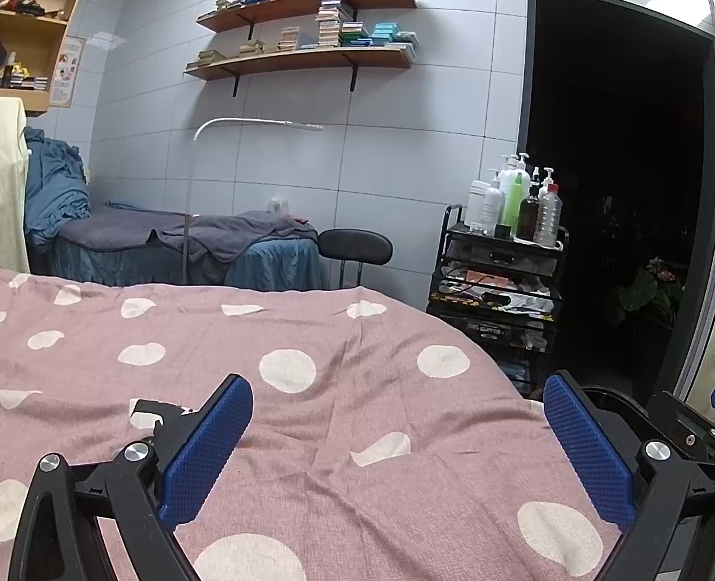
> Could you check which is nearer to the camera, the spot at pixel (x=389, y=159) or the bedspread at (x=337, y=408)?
the bedspread at (x=337, y=408)
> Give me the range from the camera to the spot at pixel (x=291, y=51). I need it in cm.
131 centimetres
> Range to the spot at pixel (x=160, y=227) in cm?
117 centimetres
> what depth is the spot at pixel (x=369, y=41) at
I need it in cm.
121 centimetres
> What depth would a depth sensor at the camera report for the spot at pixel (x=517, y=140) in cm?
125 centimetres
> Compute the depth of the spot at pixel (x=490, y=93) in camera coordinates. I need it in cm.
124 centimetres
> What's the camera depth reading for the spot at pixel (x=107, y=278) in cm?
118 centimetres
